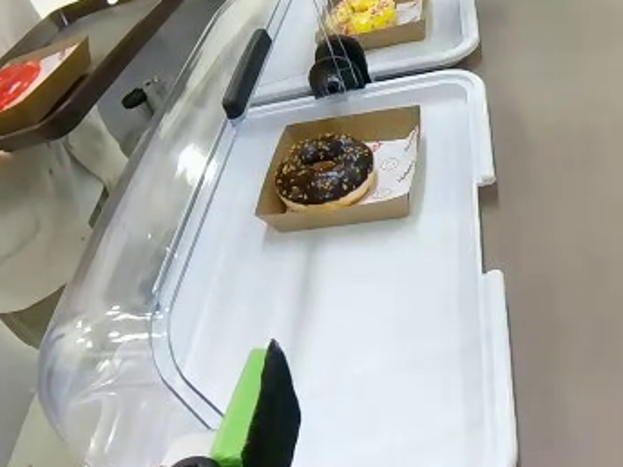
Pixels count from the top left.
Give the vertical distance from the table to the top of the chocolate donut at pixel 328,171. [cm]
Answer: approx. 3 centimeters
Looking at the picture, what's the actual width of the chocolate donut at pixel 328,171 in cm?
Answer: approx. 9 centimeters
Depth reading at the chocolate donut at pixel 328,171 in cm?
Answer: approx. 59 centimeters
